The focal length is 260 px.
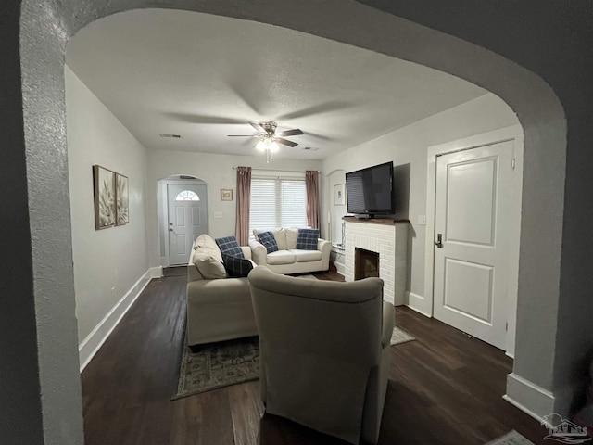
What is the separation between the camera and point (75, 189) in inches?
84.7

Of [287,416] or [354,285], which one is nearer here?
[354,285]

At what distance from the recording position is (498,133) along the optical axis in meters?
2.38

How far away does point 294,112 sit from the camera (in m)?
2.96

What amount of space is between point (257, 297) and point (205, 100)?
83.6 inches

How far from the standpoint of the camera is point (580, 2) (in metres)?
1.35

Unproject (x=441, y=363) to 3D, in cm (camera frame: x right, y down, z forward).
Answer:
(126, 122, 221)

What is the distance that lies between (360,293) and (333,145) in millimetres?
3766

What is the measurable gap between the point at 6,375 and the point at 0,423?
12 cm

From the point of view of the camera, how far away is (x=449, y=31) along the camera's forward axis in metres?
1.10

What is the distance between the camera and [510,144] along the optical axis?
2.31 meters

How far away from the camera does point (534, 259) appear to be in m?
1.61

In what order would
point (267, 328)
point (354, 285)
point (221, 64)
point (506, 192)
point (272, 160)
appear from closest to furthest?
1. point (354, 285)
2. point (267, 328)
3. point (221, 64)
4. point (506, 192)
5. point (272, 160)

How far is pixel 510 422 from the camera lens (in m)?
1.60

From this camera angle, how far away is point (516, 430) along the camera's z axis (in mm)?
1534

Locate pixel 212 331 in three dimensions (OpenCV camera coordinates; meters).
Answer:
(-0.79, 1.02, 2.40)

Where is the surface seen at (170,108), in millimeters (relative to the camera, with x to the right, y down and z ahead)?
(-1385, -1262, 2818)

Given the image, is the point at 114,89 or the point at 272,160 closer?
the point at 114,89

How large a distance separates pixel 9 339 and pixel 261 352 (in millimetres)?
1261

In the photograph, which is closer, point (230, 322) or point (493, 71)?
point (493, 71)

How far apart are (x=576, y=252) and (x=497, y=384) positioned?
115 cm

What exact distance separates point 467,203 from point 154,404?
3288 millimetres

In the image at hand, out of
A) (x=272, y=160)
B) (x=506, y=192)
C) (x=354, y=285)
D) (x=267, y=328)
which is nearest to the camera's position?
(x=354, y=285)
